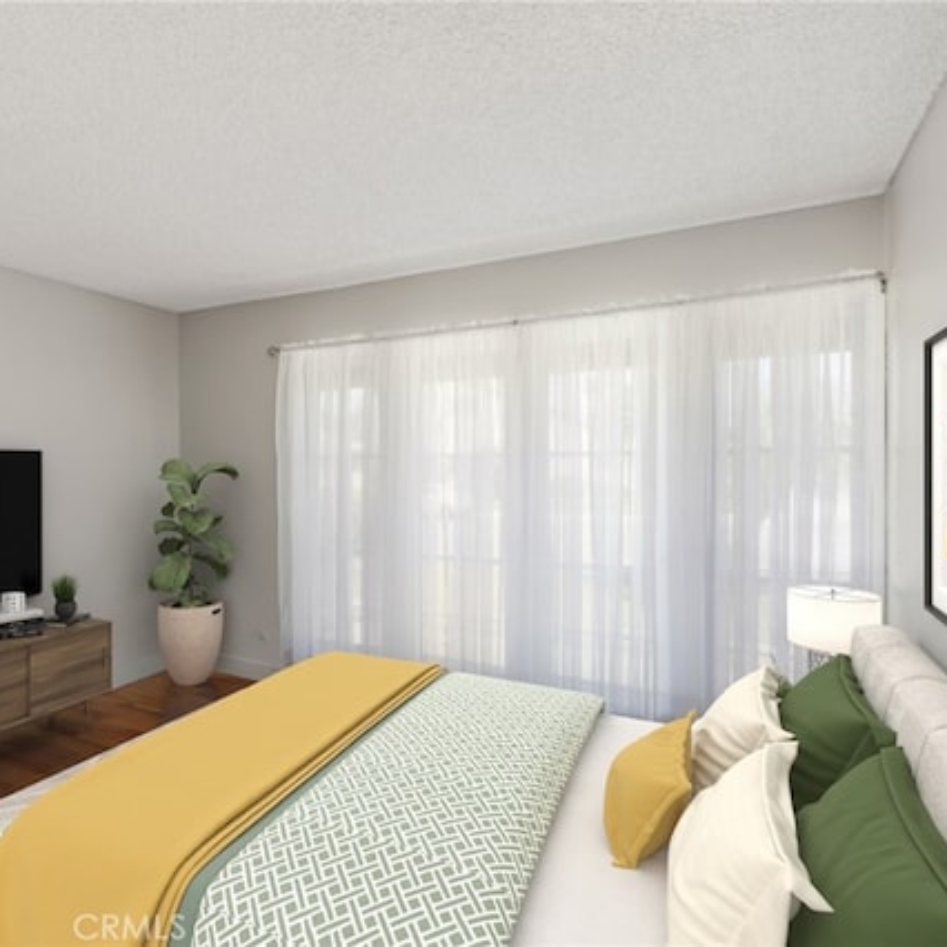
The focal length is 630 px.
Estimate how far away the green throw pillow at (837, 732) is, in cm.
155.1
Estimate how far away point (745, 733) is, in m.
1.76
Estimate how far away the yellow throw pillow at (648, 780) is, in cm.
158.8
